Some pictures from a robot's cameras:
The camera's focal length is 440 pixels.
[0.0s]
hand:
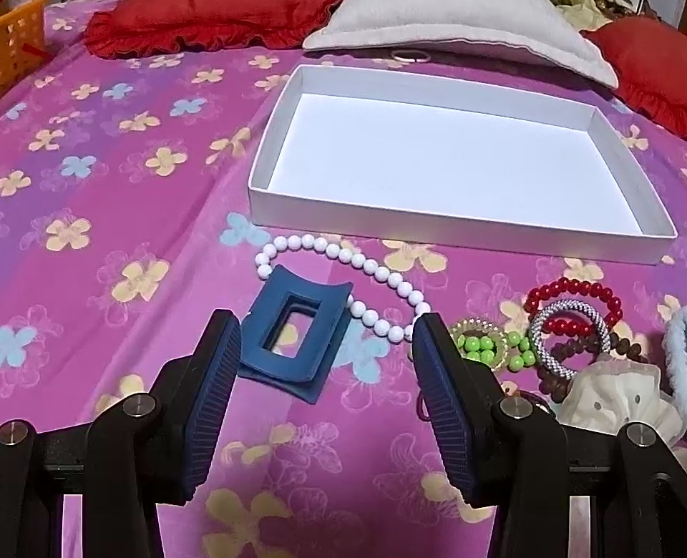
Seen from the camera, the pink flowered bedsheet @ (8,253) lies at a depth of 26.9cm.
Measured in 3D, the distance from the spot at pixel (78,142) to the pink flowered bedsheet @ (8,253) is 14.8cm.
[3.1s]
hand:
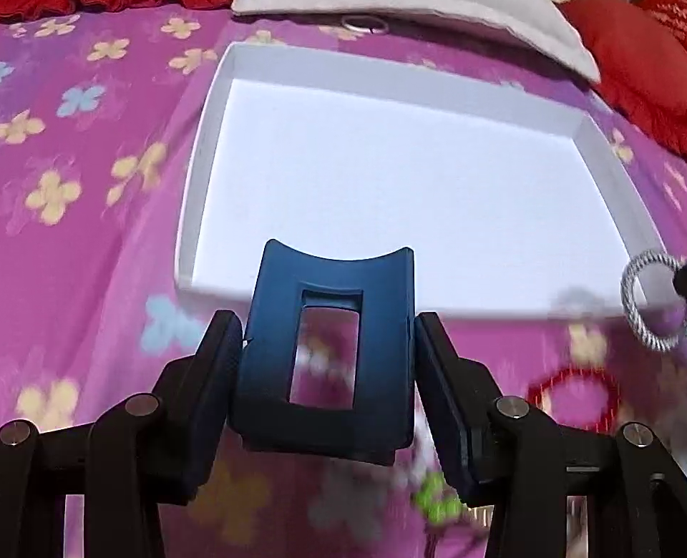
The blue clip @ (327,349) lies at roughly 21.8cm from the camera.
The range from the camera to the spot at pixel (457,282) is 25.7cm.
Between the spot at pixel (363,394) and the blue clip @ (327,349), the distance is 10.2cm.
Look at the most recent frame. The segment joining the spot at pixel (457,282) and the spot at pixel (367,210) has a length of 7.1cm.
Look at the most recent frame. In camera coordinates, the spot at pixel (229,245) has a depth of 23.4cm.
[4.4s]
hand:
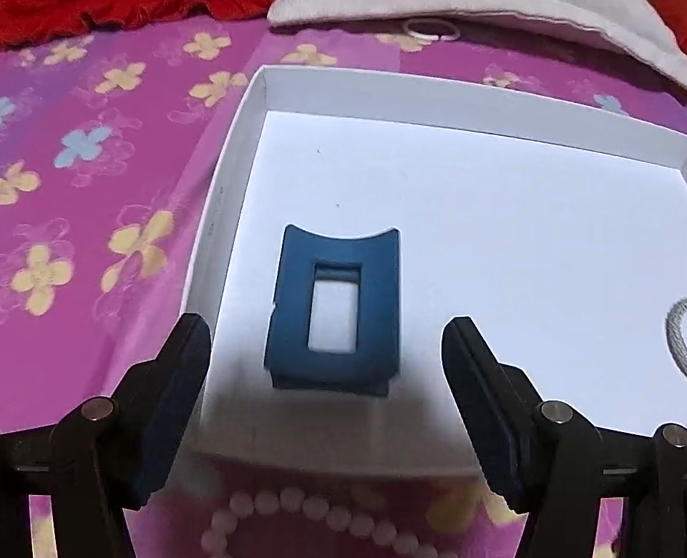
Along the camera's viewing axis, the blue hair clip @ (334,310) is 19.3cm out.
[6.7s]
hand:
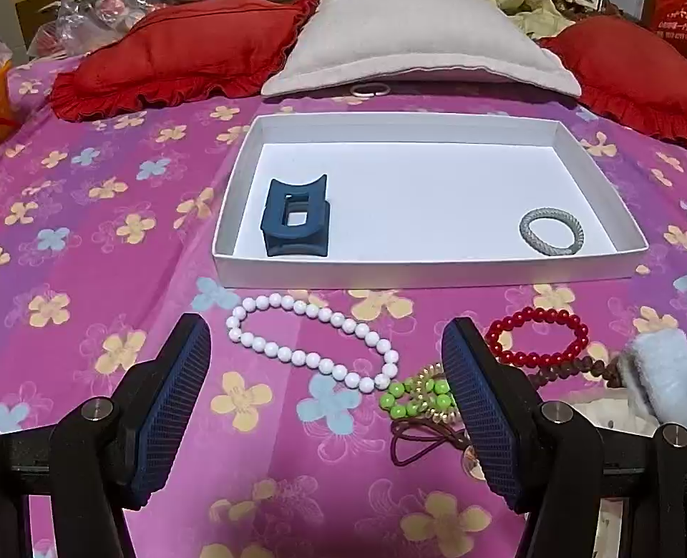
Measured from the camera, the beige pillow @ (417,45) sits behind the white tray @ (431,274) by 19.2cm.
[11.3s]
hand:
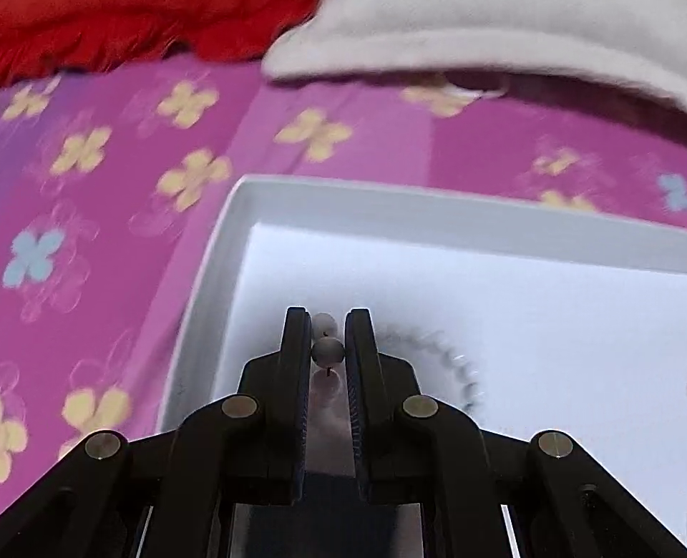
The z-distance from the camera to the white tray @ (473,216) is 19.1cm.
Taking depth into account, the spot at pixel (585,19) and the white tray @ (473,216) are 16.6cm apart.
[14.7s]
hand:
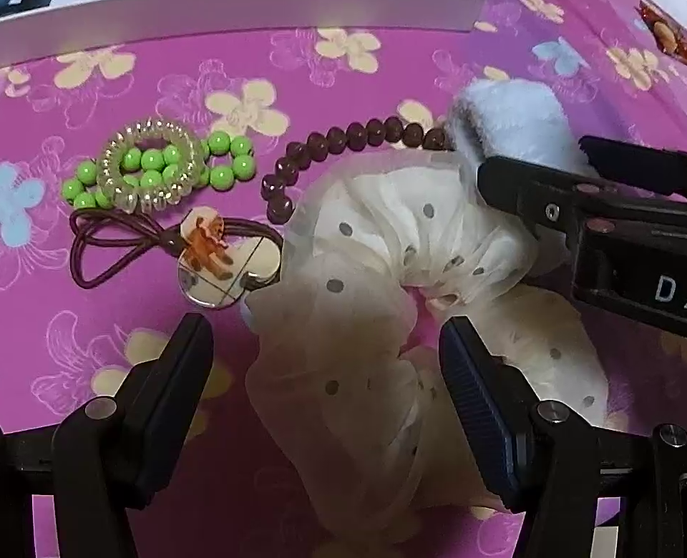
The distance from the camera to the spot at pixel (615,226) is 9.2cm.
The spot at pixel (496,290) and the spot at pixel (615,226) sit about 5.0cm from each other.
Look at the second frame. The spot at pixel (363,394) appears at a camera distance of 11.6cm.
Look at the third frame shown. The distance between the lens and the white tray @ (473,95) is 24.4cm.
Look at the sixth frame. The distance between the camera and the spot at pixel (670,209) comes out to 9.0cm.
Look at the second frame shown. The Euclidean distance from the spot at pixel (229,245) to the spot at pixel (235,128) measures 9.7cm.
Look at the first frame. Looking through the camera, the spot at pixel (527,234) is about 28.5cm away.
